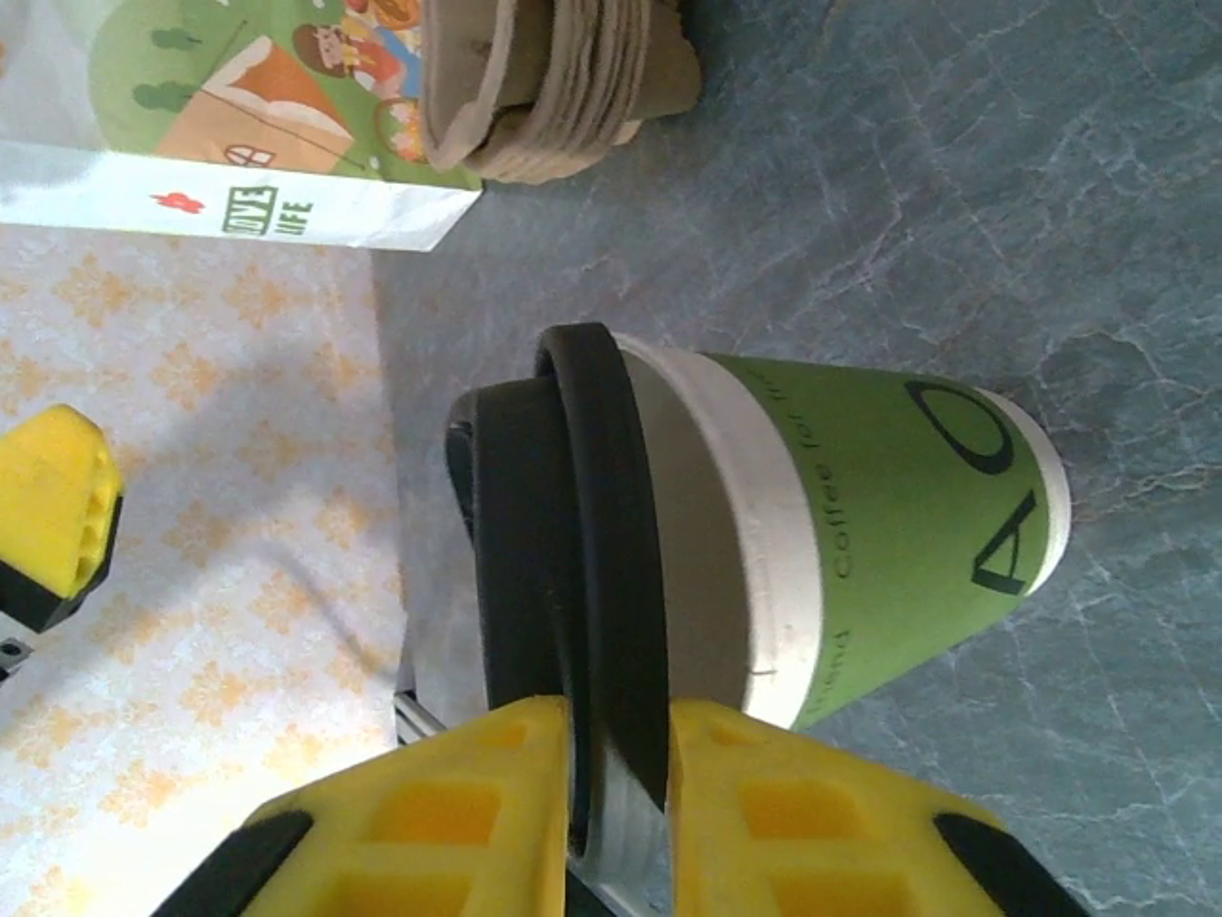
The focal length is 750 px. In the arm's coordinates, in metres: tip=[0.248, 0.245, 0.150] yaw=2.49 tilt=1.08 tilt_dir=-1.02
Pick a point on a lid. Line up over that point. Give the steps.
Lid: pixel (573, 554)
Spot straight below the gripper: (621, 733)
Error right in the picture ~ -0.009 m
Error up in the picture ~ 0.021 m
Picture right, in the arm's axes = (cos(yaw), sin(yaw)) = (cos(2.49), sin(2.49)) = (-0.795, 0.606)
Picture up, in the arm's axes = (-sin(yaw), cos(yaw)) = (-0.606, -0.795)
Move = error right * picture right + error up * picture up = -0.009 * (-0.795, 0.606) + 0.021 * (-0.606, -0.795) = (-0.006, -0.022) m
Goal = tip + move = (0.248, 0.245) + (-0.006, -0.022) = (0.242, 0.223) m
Length of the move = sqrt((-0.006)**2 + (-0.022)**2) = 0.023 m
Lined up before the move (within 0.02 m)? 0.023 >= 0.02, so no
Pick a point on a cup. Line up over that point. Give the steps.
Cup: pixel (869, 526)
Spot straight below the gripper: (621, 733)
Error right in the picture ~ -0.007 m (as if seen from straight overhead; perspective puts the point's pixel right of the landing spot)
Error up in the picture ~ 0.019 m
Picture right, in the arm's axes = (cos(yaw), sin(yaw)) = (cos(2.49), sin(2.49)) = (-0.795, 0.606)
Picture up, in the arm's axes = (-sin(yaw), cos(yaw)) = (-0.606, -0.795)
Move = error right * picture right + error up * picture up = -0.007 * (-0.795, 0.606) + 0.019 * (-0.606, -0.795) = (-0.006, -0.019) m
Goal = tip + move = (0.248, 0.245) + (-0.006, -0.019) = (0.242, 0.226) m
Length of the move = sqrt((-0.006)**2 + (-0.019)**2) = 0.01992 m
Lined up before the move (within 0.02 m)? 0.01992 < 0.02, so yes
